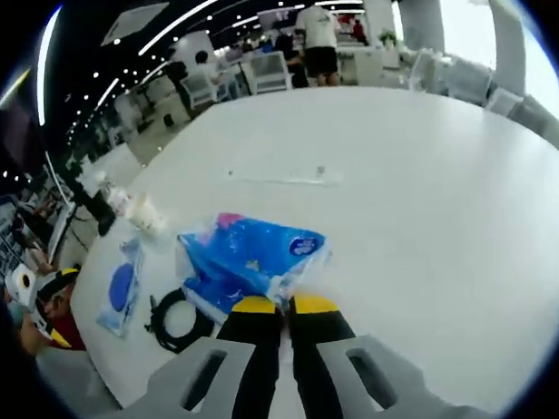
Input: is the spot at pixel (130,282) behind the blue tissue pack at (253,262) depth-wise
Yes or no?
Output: Yes.
